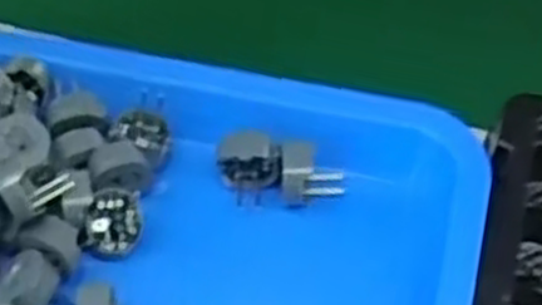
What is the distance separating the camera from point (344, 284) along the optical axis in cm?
44.6

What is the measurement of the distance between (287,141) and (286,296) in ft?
0.228

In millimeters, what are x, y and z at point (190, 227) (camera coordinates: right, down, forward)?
(-36, 34, 443)

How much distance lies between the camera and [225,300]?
0.436 m

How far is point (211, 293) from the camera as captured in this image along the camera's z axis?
0.436 meters

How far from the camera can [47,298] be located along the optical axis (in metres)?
0.409

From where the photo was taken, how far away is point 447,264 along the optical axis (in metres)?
0.397

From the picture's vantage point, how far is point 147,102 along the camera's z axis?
1.501ft

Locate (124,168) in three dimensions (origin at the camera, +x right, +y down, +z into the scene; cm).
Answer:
(-6.4, 0.7, 43.6)

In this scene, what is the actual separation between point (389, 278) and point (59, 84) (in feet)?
0.571

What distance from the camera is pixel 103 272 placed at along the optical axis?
42.9cm

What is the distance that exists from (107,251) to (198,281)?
0.139ft

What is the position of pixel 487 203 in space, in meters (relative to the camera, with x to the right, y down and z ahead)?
(0.090, 0.021, 0.415)

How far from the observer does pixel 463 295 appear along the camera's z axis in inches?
15.29

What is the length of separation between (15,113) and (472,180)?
201 millimetres

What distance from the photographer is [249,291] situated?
0.439 metres

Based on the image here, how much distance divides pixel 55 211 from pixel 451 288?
16.8 cm

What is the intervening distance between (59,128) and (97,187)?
0.110 ft
